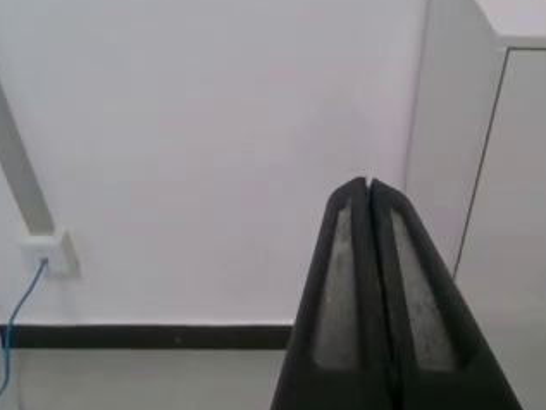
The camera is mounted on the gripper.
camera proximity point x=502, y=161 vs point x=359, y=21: point x=502, y=161
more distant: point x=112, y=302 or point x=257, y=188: point x=112, y=302
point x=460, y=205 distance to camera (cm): 46.4
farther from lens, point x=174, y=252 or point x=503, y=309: point x=174, y=252
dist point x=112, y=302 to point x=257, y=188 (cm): 31.6
